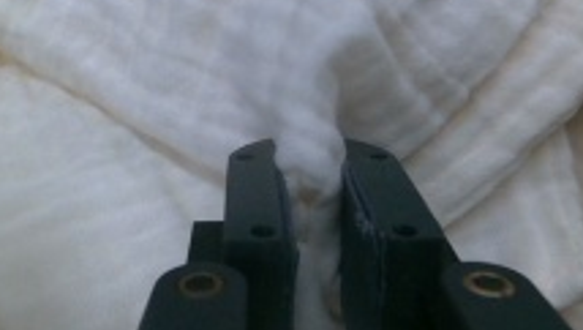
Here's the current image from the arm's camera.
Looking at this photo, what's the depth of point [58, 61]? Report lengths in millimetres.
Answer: In camera coordinates, point [58, 61] has a depth of 115 millimetres.
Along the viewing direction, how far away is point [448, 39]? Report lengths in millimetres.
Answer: The range from the camera to point [448, 39] is 96 millimetres.
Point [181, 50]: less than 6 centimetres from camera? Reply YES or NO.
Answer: NO.
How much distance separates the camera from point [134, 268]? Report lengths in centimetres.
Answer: The estimated depth of point [134, 268] from the camera is 9.4 centimetres.
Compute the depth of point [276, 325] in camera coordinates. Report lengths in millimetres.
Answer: The distance between the lens and point [276, 325] is 72 millimetres.
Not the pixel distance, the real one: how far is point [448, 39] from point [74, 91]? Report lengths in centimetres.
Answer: The actual distance between point [448, 39] and point [74, 91] is close to 7.0 centimetres.
